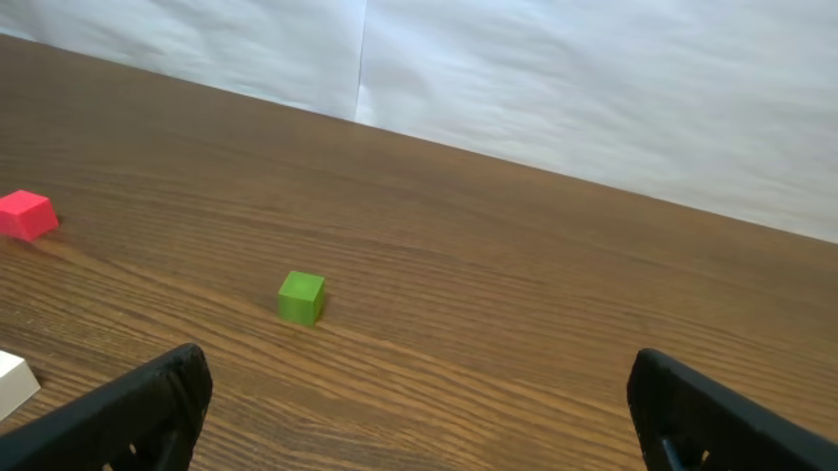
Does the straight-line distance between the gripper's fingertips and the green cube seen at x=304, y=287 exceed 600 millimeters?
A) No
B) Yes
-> A
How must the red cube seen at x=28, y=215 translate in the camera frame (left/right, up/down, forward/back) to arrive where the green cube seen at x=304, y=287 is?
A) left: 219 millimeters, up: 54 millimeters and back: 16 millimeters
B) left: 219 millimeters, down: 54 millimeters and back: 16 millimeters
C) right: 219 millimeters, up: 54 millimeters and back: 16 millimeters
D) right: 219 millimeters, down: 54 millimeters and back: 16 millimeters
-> D
